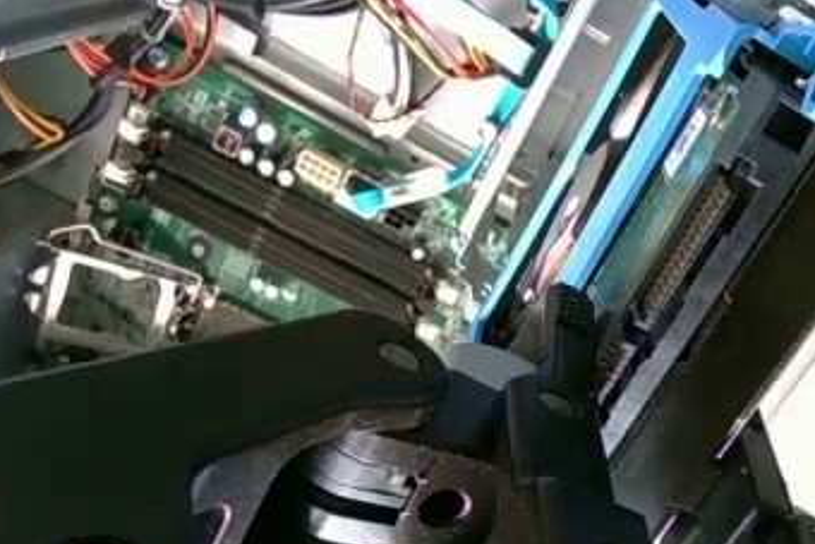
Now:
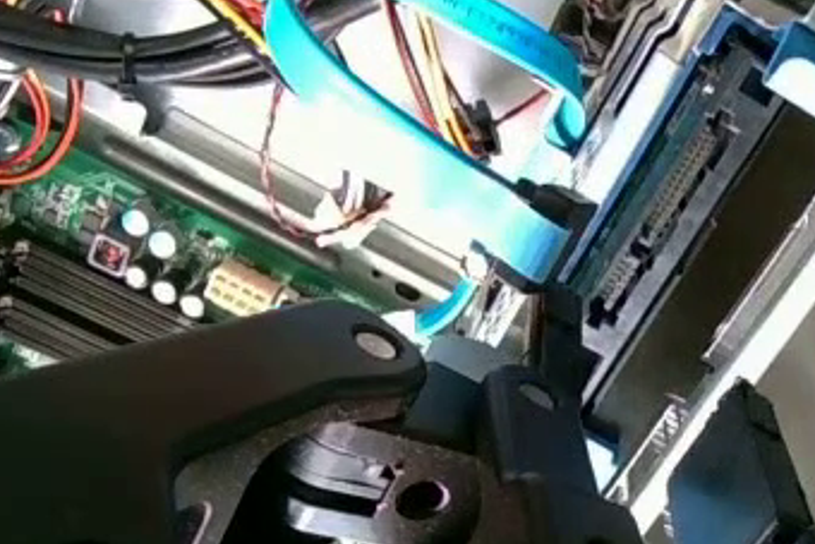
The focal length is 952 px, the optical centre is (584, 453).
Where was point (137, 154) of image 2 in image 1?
[248, 71]
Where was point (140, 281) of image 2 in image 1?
[249, 160]
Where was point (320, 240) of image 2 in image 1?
[375, 131]
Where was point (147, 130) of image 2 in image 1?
[255, 53]
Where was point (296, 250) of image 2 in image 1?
[357, 142]
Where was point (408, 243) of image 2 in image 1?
[438, 138]
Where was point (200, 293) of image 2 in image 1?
[291, 168]
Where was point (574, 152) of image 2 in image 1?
[550, 48]
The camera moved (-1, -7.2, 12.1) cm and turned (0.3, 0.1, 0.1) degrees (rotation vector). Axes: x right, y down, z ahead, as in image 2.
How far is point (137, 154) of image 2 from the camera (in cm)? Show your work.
Same point in image 1: (248, 71)
Lens distortion: small
With the camera's turn undone = (248, 71) rotated by (-0.3, -0.1, -0.1) degrees = (246, 77)
Disparity in x = 246 - 137 = 109 px
Pixels from centre = 246 - 584 = -338 px
Depth = (focal length × move right - pixels from centre × move ahead) / disparity = (952 × (-1) - (-338) × 12.1) / 109 = (-952 - (-4089.8)) / 109 = 3137.8 / 109 = 28.8 cm
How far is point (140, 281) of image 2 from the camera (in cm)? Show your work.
Same point in image 1: (249, 160)
Lens distortion: small
With the camera's turn undone = (249, 160) rotated by (-0.3, -0.1, -0.1) degrees = (247, 166)
Disparity in y = 166 - 281 = -115 px
Pixels from centre = 166 - 453 = -287 px
Depth = (focal length × move down - pixels from centre × move ahead) / disparity = (952 × (-7.2) - (-287) × 12.1) / (-115) = (-6854.4 - (-3472.7)) / (-115) = -3381.7 / (-115) = 29.4 cm
